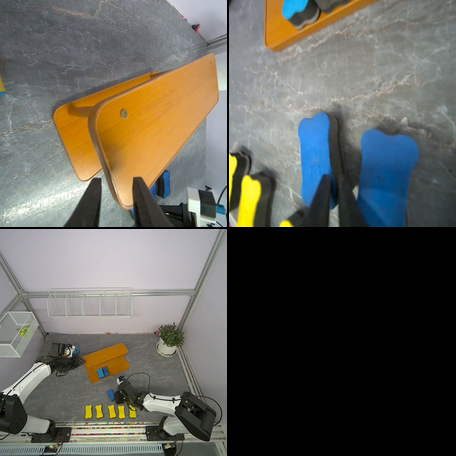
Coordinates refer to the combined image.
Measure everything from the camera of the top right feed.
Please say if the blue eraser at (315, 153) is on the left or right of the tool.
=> Confirmed: left.
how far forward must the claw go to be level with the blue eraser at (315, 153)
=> 0.6 inches or so.
